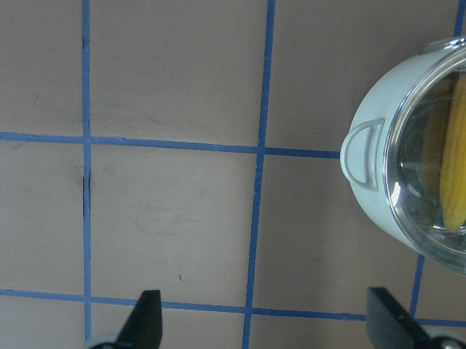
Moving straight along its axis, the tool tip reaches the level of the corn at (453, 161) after 224 mm.
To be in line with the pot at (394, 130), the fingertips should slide 138 mm right.
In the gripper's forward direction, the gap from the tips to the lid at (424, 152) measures 271 mm.
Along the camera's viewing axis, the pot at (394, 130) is 318 mm out.
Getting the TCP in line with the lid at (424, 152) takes 227 mm right and 59 mm up.
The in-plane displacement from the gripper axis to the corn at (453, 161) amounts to 234 mm right and 50 mm up.
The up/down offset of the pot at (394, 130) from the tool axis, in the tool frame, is 83 mm up.
